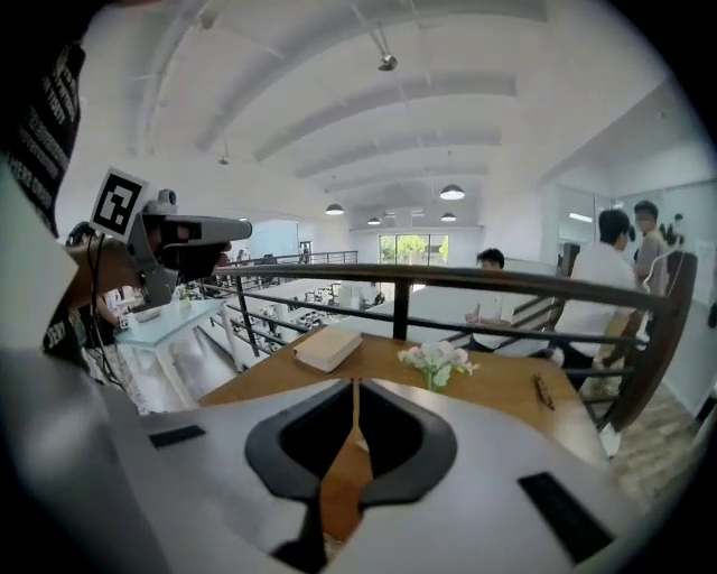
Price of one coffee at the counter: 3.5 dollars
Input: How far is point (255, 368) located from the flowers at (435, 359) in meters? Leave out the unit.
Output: 0.56
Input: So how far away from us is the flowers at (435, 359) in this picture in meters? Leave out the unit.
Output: 0.43
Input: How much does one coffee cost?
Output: 3.5 dollars
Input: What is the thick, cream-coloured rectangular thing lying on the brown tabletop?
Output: It looks like a book.
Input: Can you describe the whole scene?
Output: The view is from an upper level of a bright white hall with a curved ceiling and hanging lamps. In front of the gripper is a brown table with white flowers on it, next to a dark railing. A few people are on the right, and a light-topped table stands on the left.
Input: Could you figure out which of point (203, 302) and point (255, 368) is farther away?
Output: point (203, 302)
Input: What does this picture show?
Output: A gripper with black jaws faces a wooden table beside a railing in a bright, white-walled building with several people around.
